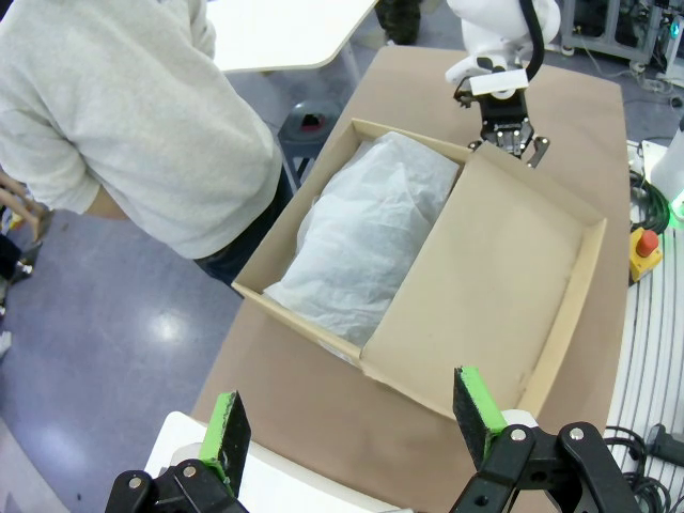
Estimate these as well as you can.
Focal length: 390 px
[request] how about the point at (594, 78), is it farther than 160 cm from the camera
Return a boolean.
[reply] False
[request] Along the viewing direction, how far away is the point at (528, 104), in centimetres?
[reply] Maybe 68.8 cm.
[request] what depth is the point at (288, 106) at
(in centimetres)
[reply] The depth is 223.5 cm.
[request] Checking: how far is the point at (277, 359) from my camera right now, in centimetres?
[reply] 58.5 cm, roughly.
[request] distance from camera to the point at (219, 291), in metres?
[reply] About 1.861 m from the camera.
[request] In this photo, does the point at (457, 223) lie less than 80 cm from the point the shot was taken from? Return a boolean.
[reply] True
